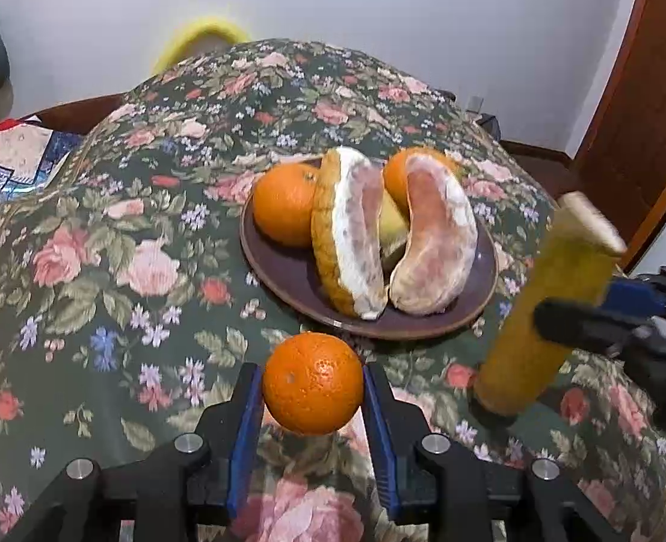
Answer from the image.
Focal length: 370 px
the brown plate at (434, 329) depth estimate (millimetres): 217
depth to the floral tablecloth at (85, 265) (millimetres): 202
distance from camera to the spot at (550, 391) (millimetres): 206
the spot at (423, 380) depth estimate (millimetres): 201
3D dist the spot at (493, 18) to the floral tablecloth at (85, 265) (millimetres): 1831
the spot at (493, 18) distance from lens (millimetres): 1297
farther from lens, the spot at (363, 105) or the spot at (31, 101): spot at (31, 101)
